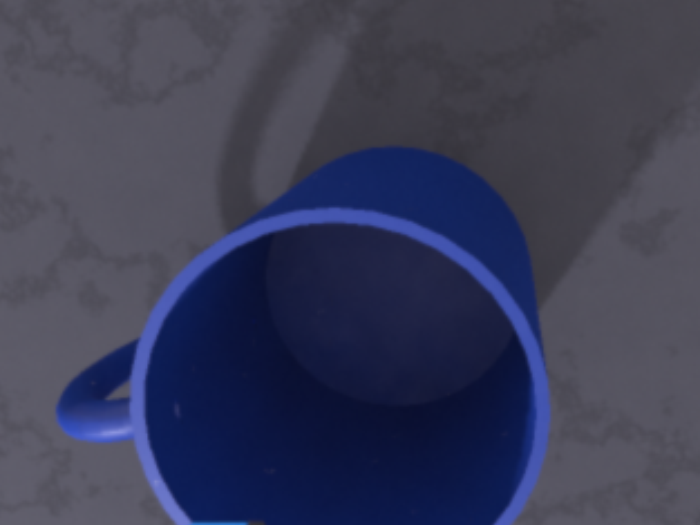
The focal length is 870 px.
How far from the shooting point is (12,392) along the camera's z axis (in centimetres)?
33.1

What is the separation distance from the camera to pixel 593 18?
26.5 centimetres

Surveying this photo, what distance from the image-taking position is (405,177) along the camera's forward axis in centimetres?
23.0

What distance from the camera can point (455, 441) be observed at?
263mm

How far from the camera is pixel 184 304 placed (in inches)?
8.34

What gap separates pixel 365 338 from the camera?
30.0cm

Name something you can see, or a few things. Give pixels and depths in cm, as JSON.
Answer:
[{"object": "mug", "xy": [343, 378], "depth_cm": 30.5}]

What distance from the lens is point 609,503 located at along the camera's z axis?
305mm
